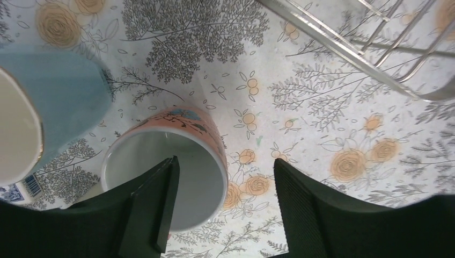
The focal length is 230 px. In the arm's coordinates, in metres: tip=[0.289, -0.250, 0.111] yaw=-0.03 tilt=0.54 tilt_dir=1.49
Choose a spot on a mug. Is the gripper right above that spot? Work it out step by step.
Mug: at (191, 126)
Going straight down, the gripper lands at: (225, 160)
Error right in the picture ~ -0.021 m
Error up in the picture ~ 0.022 m
Picture right, in the arm's axes = (cos(yaw), sin(yaw)) = (cos(-0.03), sin(-0.03)) = (1.000, -0.030)
Picture up, in the arm's axes = (-sin(yaw), cos(yaw)) = (0.030, 1.000)
Move = error right * picture right + error up * picture up = -0.021 * (1.000, -0.030) + 0.022 * (0.030, 1.000) = (-0.020, 0.023) m
Target = tip + move = (0.289, -0.250) + (-0.020, 0.023) = (0.269, -0.227) m
Length of the move = sqrt((-0.020)**2 + 0.023**2) = 0.030 m
Lined up (within 0.02 m)? 0.030 >= 0.02, so no
